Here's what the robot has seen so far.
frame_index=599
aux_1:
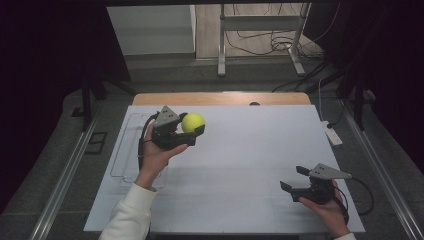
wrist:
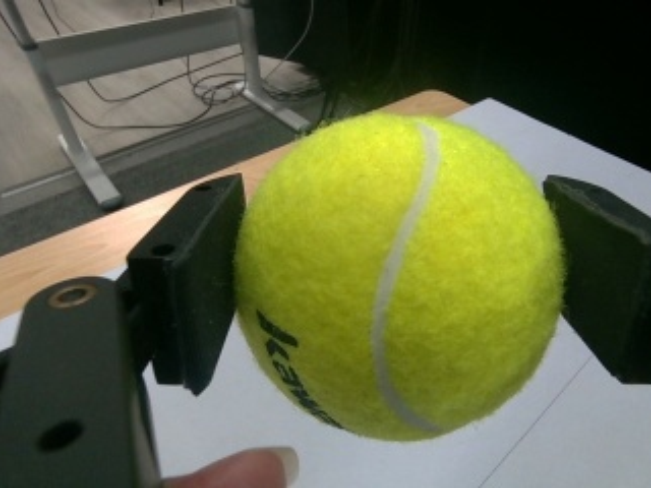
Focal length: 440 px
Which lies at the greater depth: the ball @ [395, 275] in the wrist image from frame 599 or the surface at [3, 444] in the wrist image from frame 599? the ball @ [395, 275] in the wrist image from frame 599
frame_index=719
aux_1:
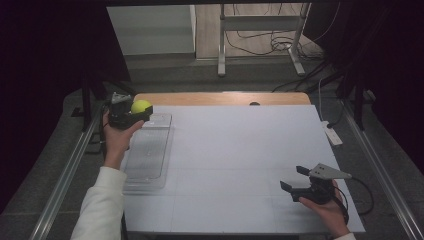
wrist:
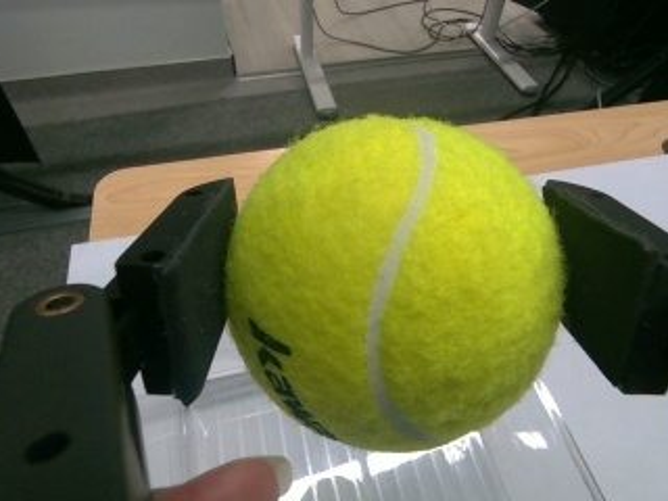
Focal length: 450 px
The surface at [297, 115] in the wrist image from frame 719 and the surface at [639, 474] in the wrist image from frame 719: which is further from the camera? the surface at [297, 115] in the wrist image from frame 719
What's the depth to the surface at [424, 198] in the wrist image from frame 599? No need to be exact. 7 cm
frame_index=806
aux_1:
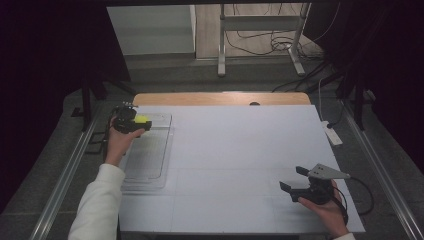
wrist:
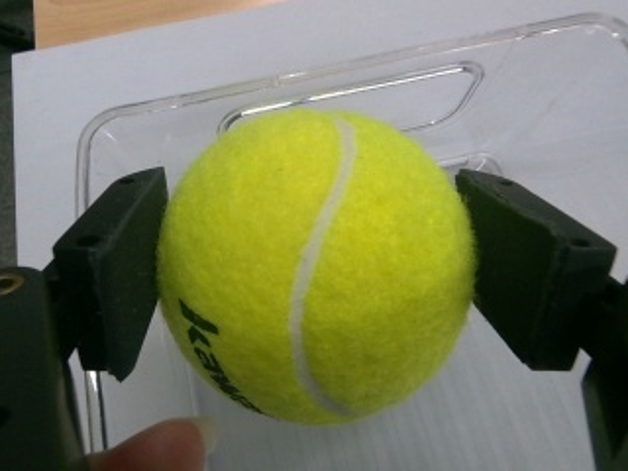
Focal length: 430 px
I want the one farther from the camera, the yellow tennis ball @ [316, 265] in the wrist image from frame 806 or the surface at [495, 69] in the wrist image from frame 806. the surface at [495, 69] in the wrist image from frame 806
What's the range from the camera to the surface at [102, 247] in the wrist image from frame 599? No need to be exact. 43 cm
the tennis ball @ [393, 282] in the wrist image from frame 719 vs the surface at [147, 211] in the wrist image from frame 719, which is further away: the surface at [147, 211] in the wrist image from frame 719
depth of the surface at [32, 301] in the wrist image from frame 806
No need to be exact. 7 cm
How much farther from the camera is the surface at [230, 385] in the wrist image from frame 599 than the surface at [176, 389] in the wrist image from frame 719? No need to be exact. 21 cm
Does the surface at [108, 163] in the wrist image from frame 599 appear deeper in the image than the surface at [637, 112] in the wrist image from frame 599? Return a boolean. true
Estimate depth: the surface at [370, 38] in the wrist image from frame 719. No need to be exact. 194 cm
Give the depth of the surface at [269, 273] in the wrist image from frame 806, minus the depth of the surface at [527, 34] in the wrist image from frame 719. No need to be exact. -191 cm
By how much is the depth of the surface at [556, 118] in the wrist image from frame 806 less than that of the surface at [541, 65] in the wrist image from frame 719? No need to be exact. 163 cm
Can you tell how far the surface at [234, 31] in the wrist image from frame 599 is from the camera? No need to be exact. 187 cm
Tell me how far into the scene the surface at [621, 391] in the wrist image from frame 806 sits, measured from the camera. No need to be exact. 7 cm
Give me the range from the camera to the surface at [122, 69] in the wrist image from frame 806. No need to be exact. 21 cm
